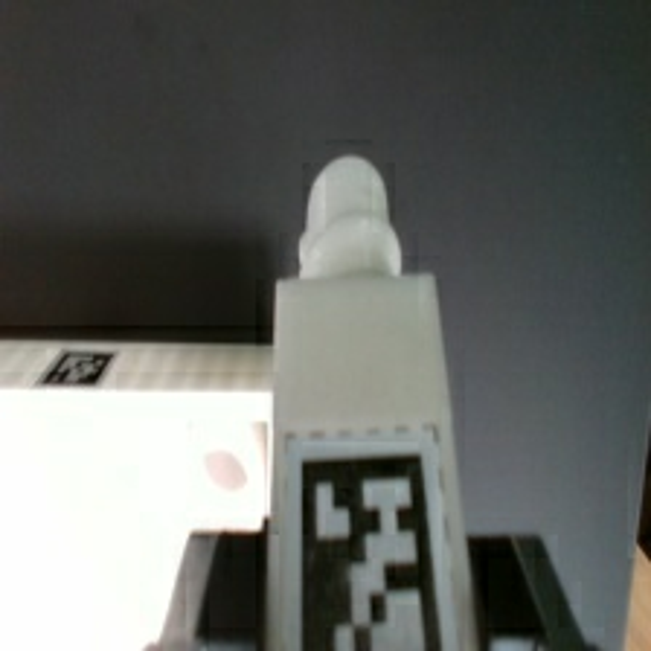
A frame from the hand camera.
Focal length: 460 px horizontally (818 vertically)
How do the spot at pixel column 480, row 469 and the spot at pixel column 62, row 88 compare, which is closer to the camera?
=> the spot at pixel column 62, row 88
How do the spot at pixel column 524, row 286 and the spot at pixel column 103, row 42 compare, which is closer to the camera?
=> the spot at pixel column 103, row 42
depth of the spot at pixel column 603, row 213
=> 204 mm
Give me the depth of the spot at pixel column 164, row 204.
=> 190 mm
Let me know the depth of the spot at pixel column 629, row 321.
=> 213 mm
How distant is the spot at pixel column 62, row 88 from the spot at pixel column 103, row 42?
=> 20 mm
